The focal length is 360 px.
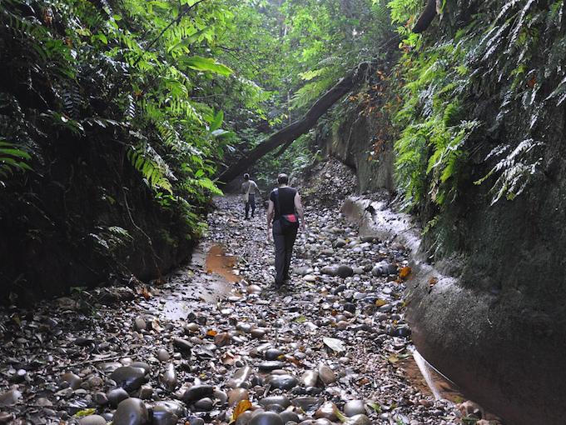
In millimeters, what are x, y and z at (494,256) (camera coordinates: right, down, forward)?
(1932, 399, 3250)

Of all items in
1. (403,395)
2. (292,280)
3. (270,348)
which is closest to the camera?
(403,395)

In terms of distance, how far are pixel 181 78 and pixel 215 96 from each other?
5.14m

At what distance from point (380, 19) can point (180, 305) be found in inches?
385

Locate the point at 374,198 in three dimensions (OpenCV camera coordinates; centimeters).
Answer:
(221, -33, 870)

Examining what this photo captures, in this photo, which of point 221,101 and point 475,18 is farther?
point 221,101

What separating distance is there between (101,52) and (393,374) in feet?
15.8

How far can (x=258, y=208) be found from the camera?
588 inches

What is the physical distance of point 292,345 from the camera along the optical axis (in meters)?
3.85

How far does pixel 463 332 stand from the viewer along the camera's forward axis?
3.25 metres

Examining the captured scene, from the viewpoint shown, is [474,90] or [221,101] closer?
[474,90]

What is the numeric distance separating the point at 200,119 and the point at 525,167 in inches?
192

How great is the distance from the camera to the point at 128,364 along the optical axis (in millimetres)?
2824

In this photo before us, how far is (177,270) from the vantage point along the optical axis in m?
5.85

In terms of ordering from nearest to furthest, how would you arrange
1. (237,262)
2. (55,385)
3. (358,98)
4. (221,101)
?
(55,385) → (237,262) → (358,98) → (221,101)

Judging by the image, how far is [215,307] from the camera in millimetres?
4904

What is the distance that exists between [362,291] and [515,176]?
2.94 meters

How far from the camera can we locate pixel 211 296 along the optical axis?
17.4ft

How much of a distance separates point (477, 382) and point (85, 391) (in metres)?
2.97

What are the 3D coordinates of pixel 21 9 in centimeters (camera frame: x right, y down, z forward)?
(-252, -195, 355)

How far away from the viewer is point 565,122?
107 inches

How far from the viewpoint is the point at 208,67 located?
6.43 m

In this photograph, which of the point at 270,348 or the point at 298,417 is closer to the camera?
the point at 298,417
